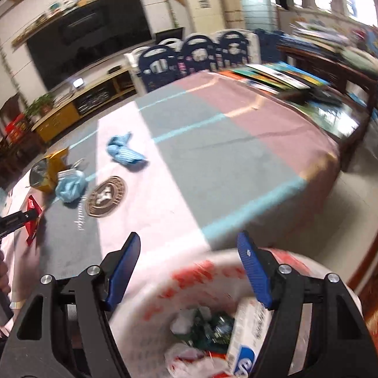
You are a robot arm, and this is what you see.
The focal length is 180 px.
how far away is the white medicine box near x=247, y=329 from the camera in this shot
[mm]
188mm
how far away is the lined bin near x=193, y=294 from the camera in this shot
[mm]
190mm
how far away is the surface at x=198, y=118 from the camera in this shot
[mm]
356mm
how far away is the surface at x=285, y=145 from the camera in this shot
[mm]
253mm
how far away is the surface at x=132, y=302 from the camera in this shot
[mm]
152mm
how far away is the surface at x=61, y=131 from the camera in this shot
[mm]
1790mm
